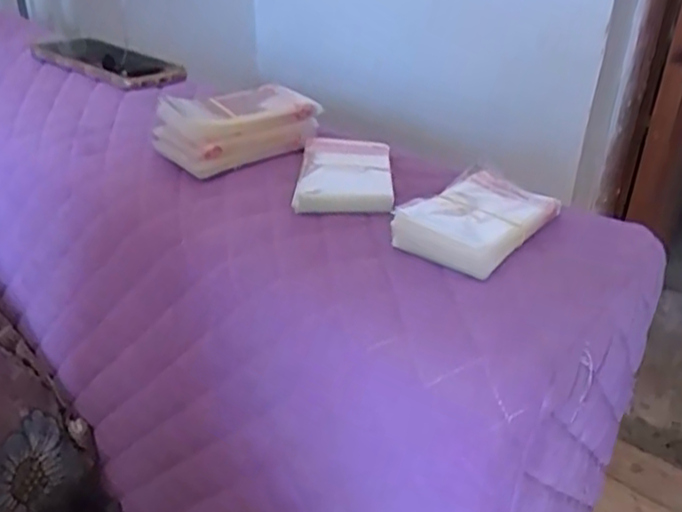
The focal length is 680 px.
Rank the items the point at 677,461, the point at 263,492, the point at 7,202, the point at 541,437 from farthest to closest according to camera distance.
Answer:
the point at 677,461, the point at 7,202, the point at 263,492, the point at 541,437

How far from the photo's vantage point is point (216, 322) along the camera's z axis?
1.414 feet

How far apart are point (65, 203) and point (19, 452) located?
199mm

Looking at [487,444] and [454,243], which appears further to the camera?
[454,243]

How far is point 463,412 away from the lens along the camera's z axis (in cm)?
33.1

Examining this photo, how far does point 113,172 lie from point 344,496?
30.1cm

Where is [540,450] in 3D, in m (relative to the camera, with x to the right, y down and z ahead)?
(0.098, 0.095, 0.332)

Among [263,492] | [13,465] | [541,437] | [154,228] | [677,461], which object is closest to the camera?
[541,437]

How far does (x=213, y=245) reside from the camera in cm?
44.7

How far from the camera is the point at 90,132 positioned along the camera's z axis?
0.562m

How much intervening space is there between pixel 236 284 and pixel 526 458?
199 mm

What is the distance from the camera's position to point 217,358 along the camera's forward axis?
43.6 cm

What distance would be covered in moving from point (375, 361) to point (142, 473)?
10.89 inches

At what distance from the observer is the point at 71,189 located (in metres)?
0.530

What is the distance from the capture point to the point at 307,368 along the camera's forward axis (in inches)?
14.94

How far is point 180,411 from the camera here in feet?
1.566

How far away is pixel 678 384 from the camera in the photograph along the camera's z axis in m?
1.429

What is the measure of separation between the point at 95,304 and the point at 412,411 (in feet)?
0.954

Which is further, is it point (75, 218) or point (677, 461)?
point (677, 461)

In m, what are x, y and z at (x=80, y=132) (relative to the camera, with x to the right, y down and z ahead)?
(-0.217, -0.102, 0.564)

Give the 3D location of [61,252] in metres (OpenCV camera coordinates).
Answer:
(-0.225, -0.003, 0.547)

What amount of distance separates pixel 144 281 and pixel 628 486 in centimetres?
107.9

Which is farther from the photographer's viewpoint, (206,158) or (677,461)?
(677,461)
